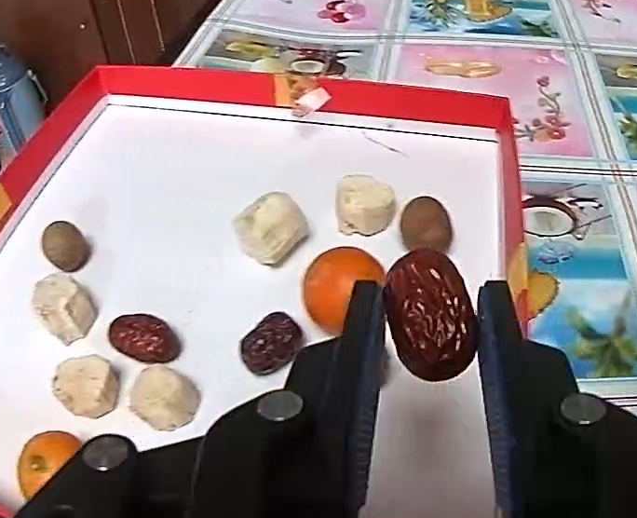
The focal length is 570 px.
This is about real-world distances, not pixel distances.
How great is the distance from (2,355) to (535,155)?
301mm

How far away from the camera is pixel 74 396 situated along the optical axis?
205mm

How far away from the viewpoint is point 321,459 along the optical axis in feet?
0.263

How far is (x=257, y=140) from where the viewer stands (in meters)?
0.322

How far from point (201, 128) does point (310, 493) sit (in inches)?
11.37

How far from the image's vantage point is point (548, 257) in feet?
0.844

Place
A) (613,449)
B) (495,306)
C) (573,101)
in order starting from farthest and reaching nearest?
(573,101) → (495,306) → (613,449)

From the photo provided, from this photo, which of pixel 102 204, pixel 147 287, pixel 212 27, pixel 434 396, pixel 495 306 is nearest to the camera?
pixel 495 306

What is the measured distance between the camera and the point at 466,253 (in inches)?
10.03

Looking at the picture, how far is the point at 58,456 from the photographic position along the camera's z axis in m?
0.174

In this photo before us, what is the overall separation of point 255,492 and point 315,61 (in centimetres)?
37.1

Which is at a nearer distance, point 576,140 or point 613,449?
point 613,449

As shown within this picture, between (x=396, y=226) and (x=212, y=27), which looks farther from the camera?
(x=212, y=27)

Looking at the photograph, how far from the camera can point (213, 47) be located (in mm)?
405

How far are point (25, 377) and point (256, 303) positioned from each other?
111 millimetres

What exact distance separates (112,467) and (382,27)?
1.369 ft

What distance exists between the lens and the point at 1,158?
1.607 metres

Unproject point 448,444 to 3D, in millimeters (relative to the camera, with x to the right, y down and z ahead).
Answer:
(44, 68, 195)

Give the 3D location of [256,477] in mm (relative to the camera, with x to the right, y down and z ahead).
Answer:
(-9, 29, 72)

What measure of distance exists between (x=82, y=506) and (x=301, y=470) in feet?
0.103

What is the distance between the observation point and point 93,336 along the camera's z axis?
0.778ft

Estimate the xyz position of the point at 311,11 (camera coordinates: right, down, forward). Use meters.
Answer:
(-0.011, -0.208, 0.457)

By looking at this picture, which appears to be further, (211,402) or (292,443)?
(211,402)
